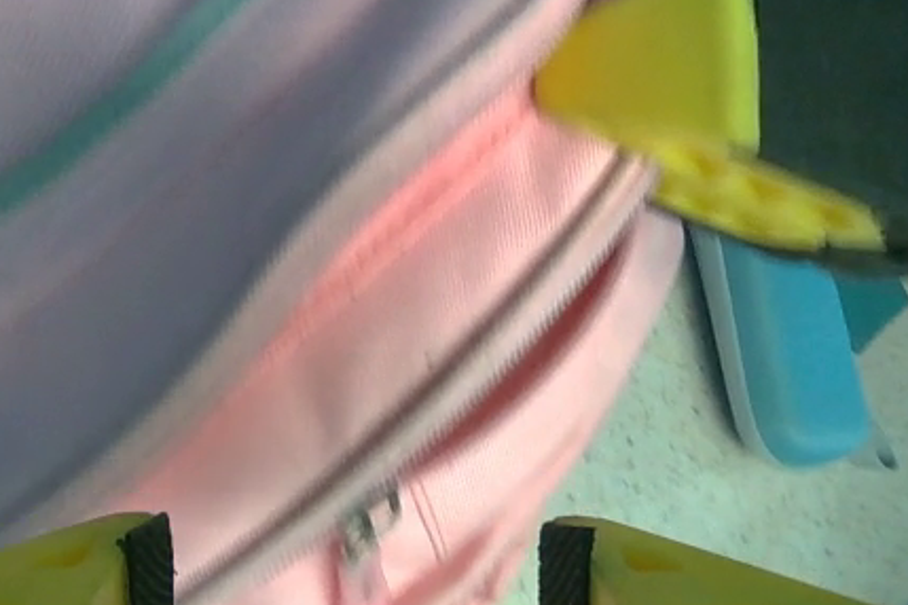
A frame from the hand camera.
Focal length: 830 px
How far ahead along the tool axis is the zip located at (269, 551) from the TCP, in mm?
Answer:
Estimated 43 mm.
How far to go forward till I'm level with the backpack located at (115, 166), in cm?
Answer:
Still 7.5 cm.
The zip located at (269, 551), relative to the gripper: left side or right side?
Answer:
Going by the photo, left.
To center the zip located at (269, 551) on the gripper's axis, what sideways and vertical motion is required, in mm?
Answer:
Shift 16 mm left and 45 mm down.
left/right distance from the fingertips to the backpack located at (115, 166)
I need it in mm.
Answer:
I'd say 45 mm left.
